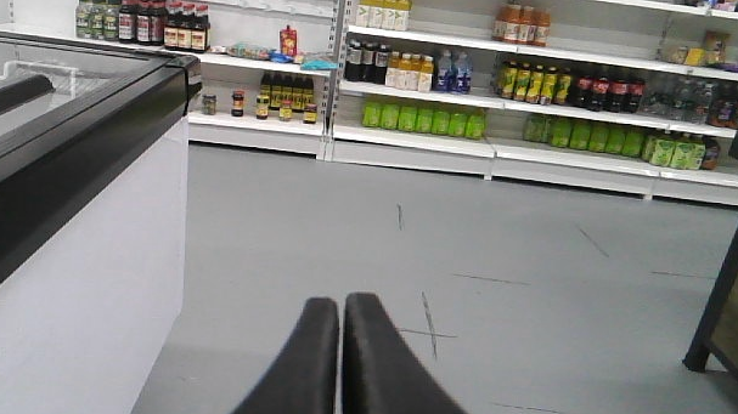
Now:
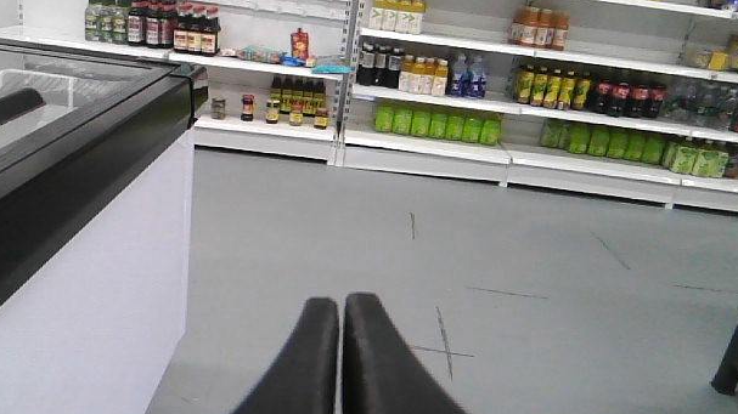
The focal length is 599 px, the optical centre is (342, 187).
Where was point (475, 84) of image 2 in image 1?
[460, 80]
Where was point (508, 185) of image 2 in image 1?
[493, 178]
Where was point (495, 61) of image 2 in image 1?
[479, 57]
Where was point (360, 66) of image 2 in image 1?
[348, 62]
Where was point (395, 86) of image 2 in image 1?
[382, 82]
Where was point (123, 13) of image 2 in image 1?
[114, 11]
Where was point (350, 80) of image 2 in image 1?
[338, 76]
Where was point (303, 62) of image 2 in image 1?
[292, 59]
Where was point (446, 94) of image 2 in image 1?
[432, 89]
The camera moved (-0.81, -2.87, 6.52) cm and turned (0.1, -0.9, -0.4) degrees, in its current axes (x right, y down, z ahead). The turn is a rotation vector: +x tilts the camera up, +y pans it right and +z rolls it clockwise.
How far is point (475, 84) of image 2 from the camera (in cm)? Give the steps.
In image 1: (460, 80)
Lens distortion: small
Without the rotation = (460, 80) rotated by (-0.1, 0.9, 0.4) degrees = (471, 82)
Disparity in x = 471 - 475 = -4 px, too small to triangulate
Depth by eye ≈ 313.6 cm
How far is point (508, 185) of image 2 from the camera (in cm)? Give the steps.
In image 1: (493, 178)
Lens distortion: small
Without the rotation = (493, 178) rotated by (-0.1, 0.9, 0.4) degrees = (503, 180)
Disparity in x = 503 - 508 = -5 px, too small to triangulate
Depth by eye ≈ 316.6 cm
